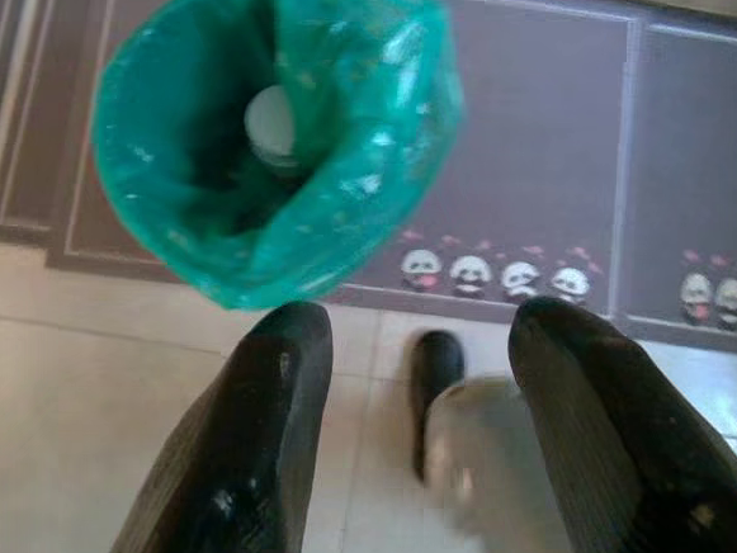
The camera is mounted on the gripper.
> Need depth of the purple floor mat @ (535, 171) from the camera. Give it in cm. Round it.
Looks like 66 cm.
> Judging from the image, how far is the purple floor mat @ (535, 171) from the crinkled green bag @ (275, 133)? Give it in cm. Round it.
My estimate is 34 cm.
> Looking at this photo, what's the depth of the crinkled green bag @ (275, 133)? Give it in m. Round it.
0.53 m.
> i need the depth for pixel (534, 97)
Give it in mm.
663 mm.
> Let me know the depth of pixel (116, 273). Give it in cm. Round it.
Maybe 65 cm.
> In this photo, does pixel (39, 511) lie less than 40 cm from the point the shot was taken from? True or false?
False
